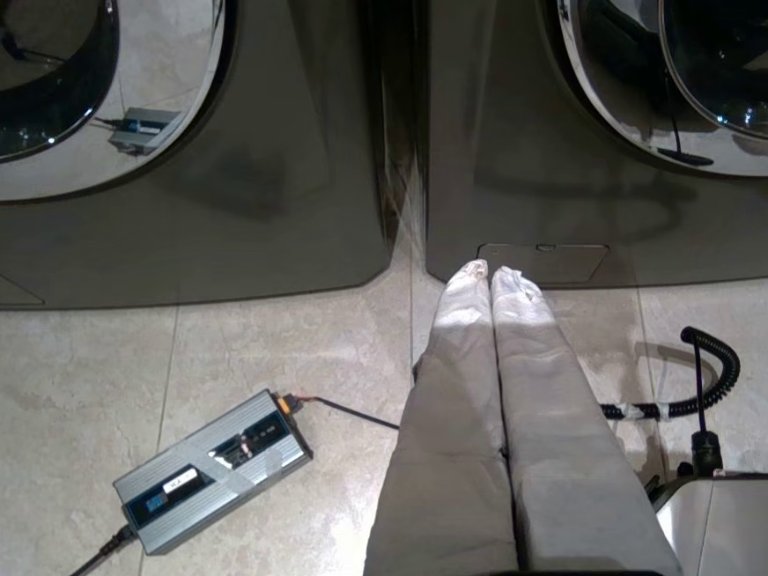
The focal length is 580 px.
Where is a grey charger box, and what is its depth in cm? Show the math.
Pixel: (246, 450)
Edges: (129, 523), (293, 422)
Apparent size = √((293 - 129)² + (523 - 422)²) = 193 px
Actual size ≈ 21.8 cm
Depth = focal length · actual size / apparent size = 580 · 21.8 / 193 = 65.5 cm
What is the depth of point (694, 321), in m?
0.825
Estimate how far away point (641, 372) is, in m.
0.796
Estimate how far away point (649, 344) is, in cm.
81.1
